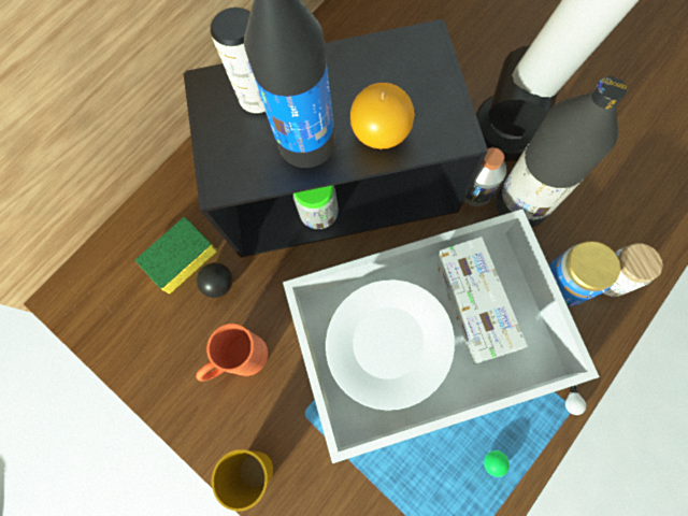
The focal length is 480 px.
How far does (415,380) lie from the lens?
0.677 metres

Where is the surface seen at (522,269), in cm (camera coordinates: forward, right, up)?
(76.6, 28.7, -1.8)

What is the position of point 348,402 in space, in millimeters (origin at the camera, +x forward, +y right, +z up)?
(724, 7, -220)

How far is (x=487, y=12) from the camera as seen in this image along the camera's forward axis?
3.048 feet

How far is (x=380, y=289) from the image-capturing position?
66.3 centimetres

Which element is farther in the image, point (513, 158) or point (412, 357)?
point (513, 158)

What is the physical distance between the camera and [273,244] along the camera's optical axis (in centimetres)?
80.1

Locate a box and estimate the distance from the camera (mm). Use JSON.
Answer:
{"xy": [478, 301], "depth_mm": 659}

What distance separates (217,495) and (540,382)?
48.5 centimetres

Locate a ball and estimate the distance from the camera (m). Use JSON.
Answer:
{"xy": [497, 463], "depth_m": 0.661}

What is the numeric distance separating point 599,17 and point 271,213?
0.536 m

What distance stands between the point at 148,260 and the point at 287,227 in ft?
0.753

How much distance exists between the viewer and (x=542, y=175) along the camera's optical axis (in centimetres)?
63.8

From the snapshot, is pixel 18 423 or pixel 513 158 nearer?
pixel 513 158

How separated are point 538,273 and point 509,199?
0.124m

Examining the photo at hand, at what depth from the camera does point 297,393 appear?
28.92 inches

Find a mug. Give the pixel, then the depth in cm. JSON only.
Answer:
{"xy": [233, 353], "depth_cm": 75.4}

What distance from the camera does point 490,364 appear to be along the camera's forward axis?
0.731 metres

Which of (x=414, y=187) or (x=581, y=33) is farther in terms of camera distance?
(x=414, y=187)

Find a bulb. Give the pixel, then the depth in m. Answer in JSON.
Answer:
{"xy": [575, 402], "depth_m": 0.688}

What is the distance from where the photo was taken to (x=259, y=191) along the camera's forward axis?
2.007 ft
